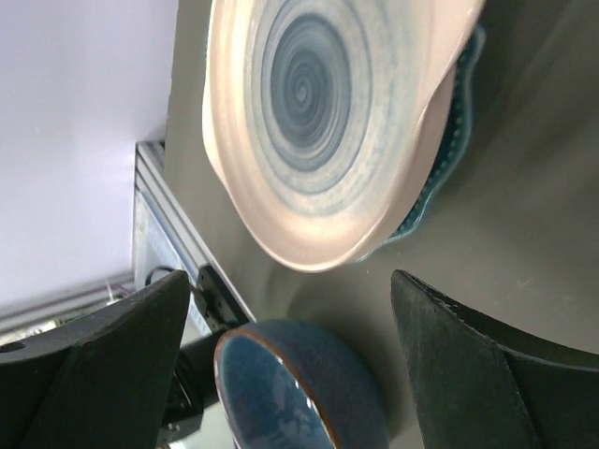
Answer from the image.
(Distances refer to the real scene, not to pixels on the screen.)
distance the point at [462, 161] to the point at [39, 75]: 413 millimetres
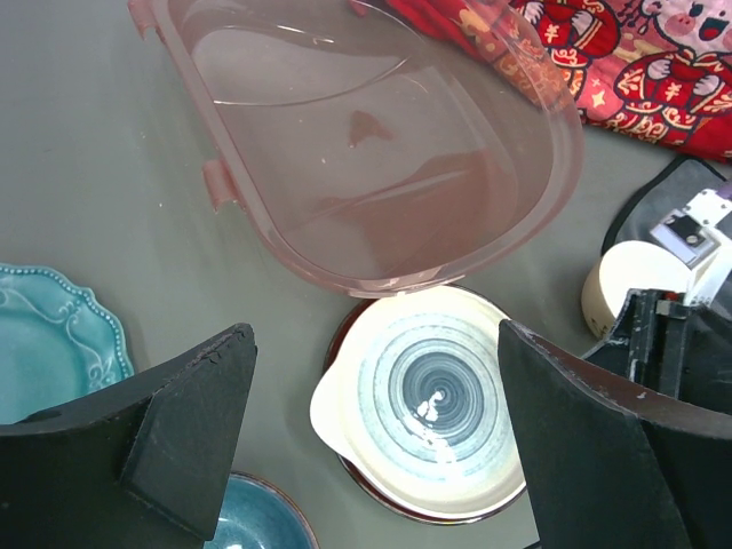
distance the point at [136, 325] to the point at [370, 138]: 306 millimetres
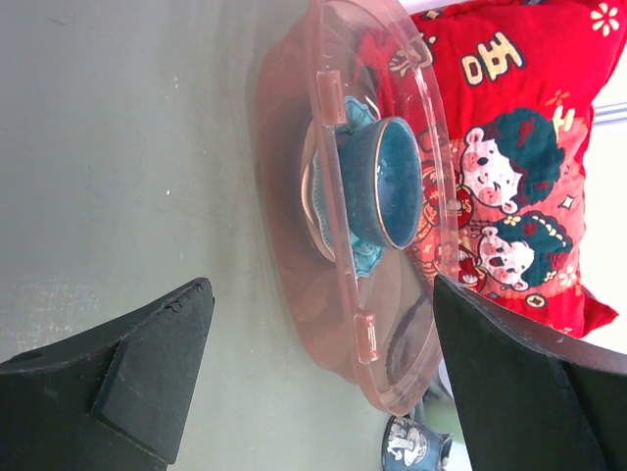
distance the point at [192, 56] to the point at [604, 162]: 856 millimetres
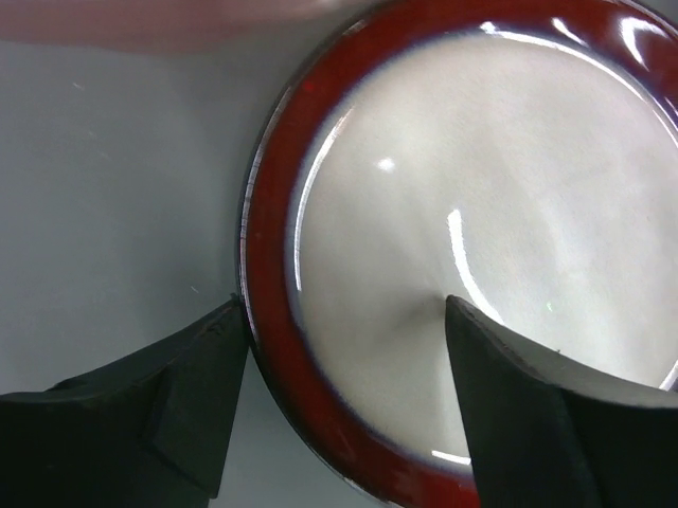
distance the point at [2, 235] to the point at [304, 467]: 139 millimetres
